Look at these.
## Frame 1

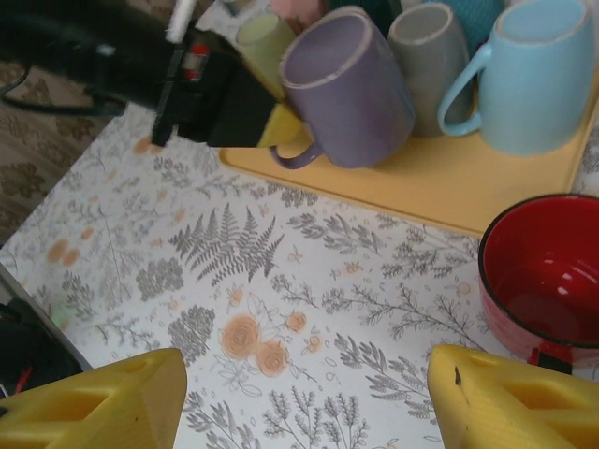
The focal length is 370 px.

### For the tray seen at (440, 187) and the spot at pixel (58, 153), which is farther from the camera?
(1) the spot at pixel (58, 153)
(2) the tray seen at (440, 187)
1

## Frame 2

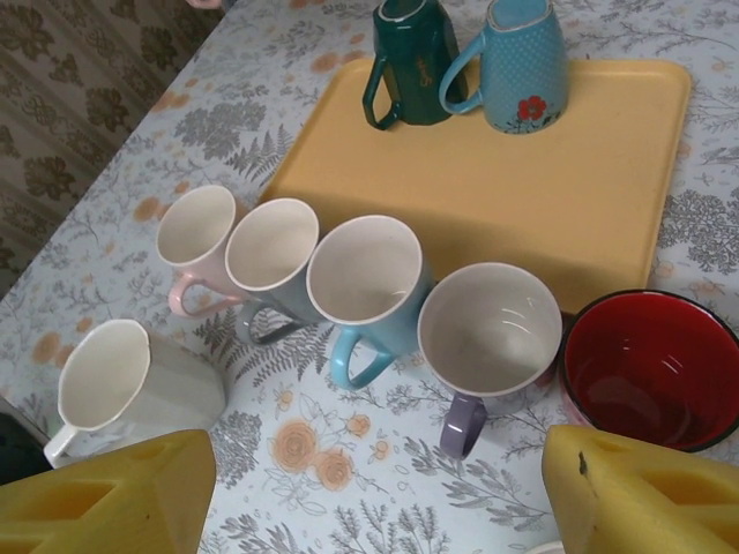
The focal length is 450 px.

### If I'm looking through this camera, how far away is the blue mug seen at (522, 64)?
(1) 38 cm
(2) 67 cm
1

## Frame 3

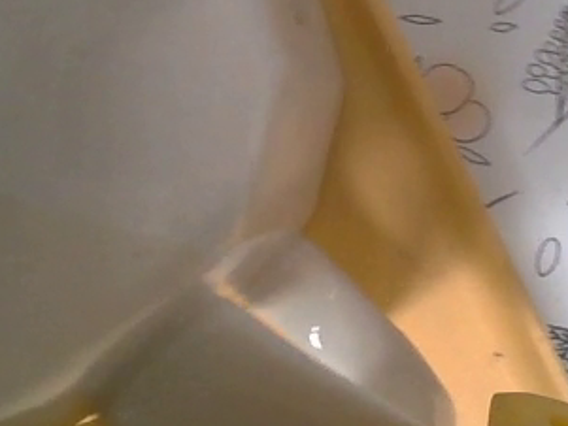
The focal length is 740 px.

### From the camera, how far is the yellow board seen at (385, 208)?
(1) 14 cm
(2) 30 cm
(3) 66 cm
1

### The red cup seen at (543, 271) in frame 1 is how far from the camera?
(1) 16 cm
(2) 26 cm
2

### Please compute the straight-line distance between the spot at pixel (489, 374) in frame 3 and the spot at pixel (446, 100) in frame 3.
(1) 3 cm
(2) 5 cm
2

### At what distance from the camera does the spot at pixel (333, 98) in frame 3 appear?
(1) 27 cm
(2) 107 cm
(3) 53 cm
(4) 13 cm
4

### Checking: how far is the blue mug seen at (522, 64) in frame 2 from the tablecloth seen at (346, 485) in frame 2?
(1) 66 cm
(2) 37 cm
2

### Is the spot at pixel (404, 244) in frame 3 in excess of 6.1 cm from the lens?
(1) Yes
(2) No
1

